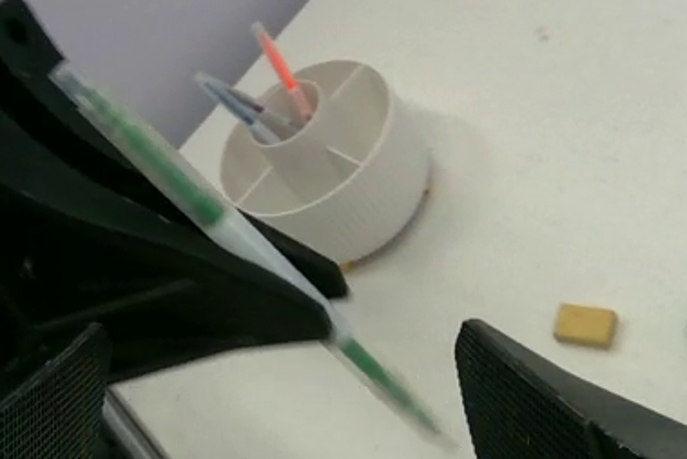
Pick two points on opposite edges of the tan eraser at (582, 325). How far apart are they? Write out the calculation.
Actual size ≈ 3.4 cm
Opposite edges: (556, 321), (615, 331)
Apparent size = √((615 − 556)² + (331 − 321)²) = 60 px
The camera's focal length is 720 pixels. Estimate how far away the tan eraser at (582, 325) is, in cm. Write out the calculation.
Depth = focal length × actual size ÷ apparent size = 720 × 3.4 ÷ 60 = 40.8 cm
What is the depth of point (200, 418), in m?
0.56
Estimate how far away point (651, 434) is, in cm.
8.4
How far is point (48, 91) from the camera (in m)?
0.19
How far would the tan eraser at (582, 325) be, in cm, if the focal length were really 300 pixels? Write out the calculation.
Depth = focal length × actual size ÷ apparent size = 300 × 3.4 ÷ 60 = 17.0 cm
